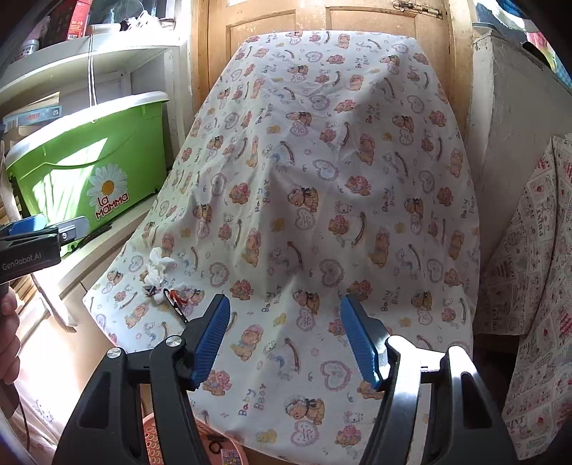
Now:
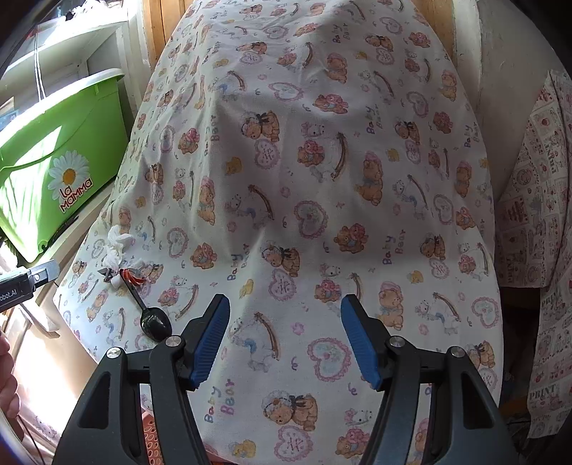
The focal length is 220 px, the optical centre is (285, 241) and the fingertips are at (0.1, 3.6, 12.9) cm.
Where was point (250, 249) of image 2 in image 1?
[282, 290]
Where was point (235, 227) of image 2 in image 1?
[273, 272]
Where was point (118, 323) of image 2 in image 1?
[160, 333]
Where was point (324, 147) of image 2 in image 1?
[349, 222]
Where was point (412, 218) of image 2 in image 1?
[407, 278]
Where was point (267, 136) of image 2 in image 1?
[307, 206]
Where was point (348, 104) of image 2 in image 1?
[371, 186]
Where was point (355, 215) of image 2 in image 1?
[364, 273]
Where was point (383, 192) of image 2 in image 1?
[387, 258]
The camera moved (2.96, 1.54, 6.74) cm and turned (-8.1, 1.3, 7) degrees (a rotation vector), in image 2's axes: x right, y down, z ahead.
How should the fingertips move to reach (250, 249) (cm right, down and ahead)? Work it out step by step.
Same point in image 1: (282, 290)
Lens distortion: small
With the camera's turn undone = (282, 290) rotated by (8.1, -1.3, -7) degrees = (281, 259)
Shift in x = 281 − 250 = 31 px
Pixels from centre = 281 − 285 = -4 px
Depth = (focal length × move right − pixels from centre × move ahead) / shift = (220 × 2.96 − (-4) × 6.74) / 31 = (651.2 − (-26.96)) / 31 = 678.16 / 31 = 21.9 cm
Right of the camera = (x − centre x) × depth / focal length = (250 − 285) × 21.9 / 220 = -3.5 cm
Down from the camera = (y − centre y) × depth / focal length = (249 − 241) × 21.9 / 220 = 0.8 cm
Offset = (right, down, depth) − fingertips = (-3.5, 0.8, 21.9) − (0.1, 3.6, 12.9) = (-3.6, -2.8, 9.0) cm
Between the fingers? no
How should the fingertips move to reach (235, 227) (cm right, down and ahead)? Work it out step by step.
Same point in image 1: (273, 272)
Lens distortion: small
With the camera's turn undone = (273, 272) rotated by (8.1, -1.3, -7) degrees = (270, 242)
Shift in x = 270 − 235 = 35 px
Pixels from centre = 270 − 285 = -15 px
Depth = (focal length × move right − pixels from centre × move ahead) / shift = (220 × 2.96 − (-15) × 6.74) / 35 = (651.2 − (-101.1)) / 35 = 752.3 / 35 = 21.5 cm
Right of the camera = (x − centre x) × depth / focal length = (235 − 285) × 21.5 / 220 = -4.9 cm
Down from the camera = (y − centre y) × depth / focal length = (227 − 241) × 21.5 / 220 = -1.4 cm
Offset = (right, down, depth) − fingertips = (-4.9, -1.4, 21.5) − (0.1, 3.6, 12.9) = (-5.0, -5.0, 8.6) cm
Between the fingers? no
